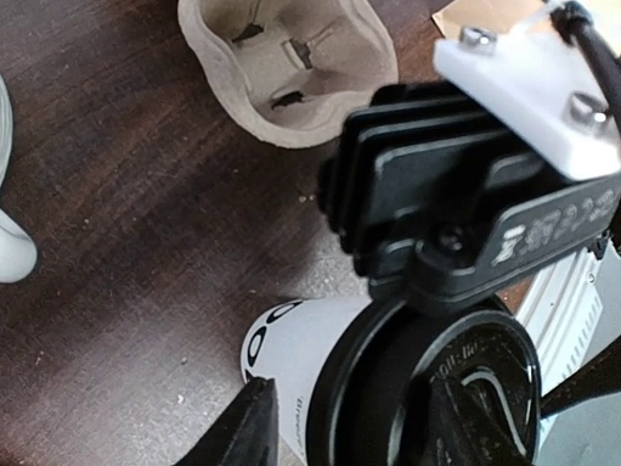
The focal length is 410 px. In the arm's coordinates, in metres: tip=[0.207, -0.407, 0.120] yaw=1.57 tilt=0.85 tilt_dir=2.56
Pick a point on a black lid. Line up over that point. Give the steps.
Black lid: pixel (367, 420)
Going straight down, the gripper lands at: (354, 397)
Gap right in the image ≈ 0.000 m
Gap up in the image ≈ -0.005 m
Image right, in the arm's axes = (cos(yaw), sin(yaw)) = (cos(1.57), sin(1.57)) = (0.001, 1.000)
Image up, in the arm's axes = (-sin(yaw), cos(yaw)) = (-1.000, 0.001)
Move = gap right · image right + gap up · image up = 0.000 · (0.001, 1.000) + (-0.005) · (-1.000, 0.001) = (0.005, 0.000) m
Goal = tip + move = (0.207, -0.407) + (0.005, 0.000) = (0.212, -0.407) m
Length of the move = √(0.005² + 0.000²) = 0.005 m
Lined up before the move (within 0.02 m)? 0.005 < 0.02, so yes
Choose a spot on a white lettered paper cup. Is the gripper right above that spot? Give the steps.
White lettered paper cup: pixel (288, 344)
Going straight down, the gripper lands at: (354, 397)
Gap right in the image ≈ 0.004 m
Gap up in the image ≈ 0.007 m
Image right, in the arm's axes = (cos(yaw), sin(yaw)) = (cos(1.57), sin(1.57)) = (0.001, 1.000)
Image up, in the arm's axes = (-sin(yaw), cos(yaw)) = (-1.000, 0.001)
Move = gap right · image right + gap up · image up = 0.004 · (0.001, 1.000) + 0.007 · (-1.000, 0.001) = (-0.007, 0.004) m
Goal = tip + move = (0.207, -0.407) + (-0.007, 0.004) = (0.200, -0.403) m
Length of the move = √((-0.007)² + 0.004²) = 0.008 m
Lined up (within 0.02 m)? 0.008 < 0.02, so yes
